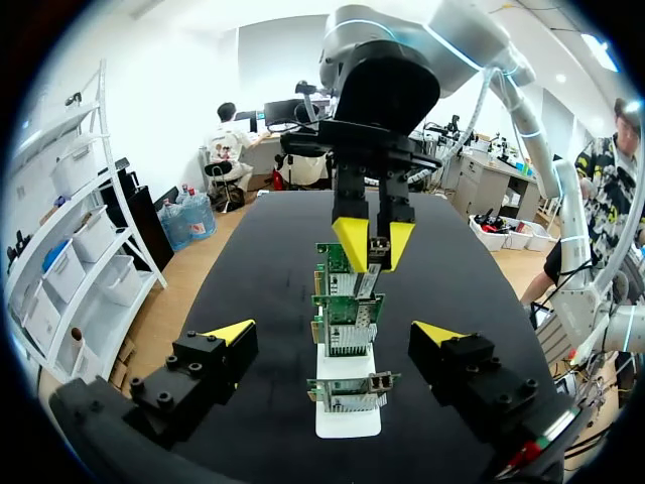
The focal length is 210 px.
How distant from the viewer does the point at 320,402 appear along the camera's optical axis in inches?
8.55

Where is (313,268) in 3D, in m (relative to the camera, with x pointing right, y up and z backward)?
(-0.037, -0.045, -0.425)

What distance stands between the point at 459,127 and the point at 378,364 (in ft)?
10.455

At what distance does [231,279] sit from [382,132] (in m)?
0.379

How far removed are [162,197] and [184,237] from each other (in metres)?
0.590

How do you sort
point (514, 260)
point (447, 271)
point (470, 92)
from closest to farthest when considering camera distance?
point (447, 271), point (514, 260), point (470, 92)

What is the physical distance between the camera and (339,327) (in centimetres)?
20.2

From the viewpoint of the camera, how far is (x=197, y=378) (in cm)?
5.4

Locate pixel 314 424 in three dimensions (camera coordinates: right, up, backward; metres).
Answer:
(-0.022, -0.222, -0.196)

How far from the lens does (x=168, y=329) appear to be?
1.002 metres

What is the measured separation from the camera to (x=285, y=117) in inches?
94.06

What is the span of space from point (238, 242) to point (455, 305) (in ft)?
1.649

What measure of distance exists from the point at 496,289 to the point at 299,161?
5.431 feet

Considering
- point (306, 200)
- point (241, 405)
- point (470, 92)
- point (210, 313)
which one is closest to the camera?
point (241, 405)

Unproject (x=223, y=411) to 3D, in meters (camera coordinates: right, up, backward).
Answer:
(-0.148, -0.224, -0.192)

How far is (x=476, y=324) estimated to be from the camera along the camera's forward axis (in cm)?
30.1

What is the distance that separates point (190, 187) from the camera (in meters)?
2.148

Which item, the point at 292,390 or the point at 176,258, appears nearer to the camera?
the point at 292,390

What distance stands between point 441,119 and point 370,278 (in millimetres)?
3232

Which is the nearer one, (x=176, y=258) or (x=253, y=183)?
(x=176, y=258)

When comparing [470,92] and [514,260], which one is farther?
[470,92]

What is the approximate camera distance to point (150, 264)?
3.692ft

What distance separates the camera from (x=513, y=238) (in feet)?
4.932
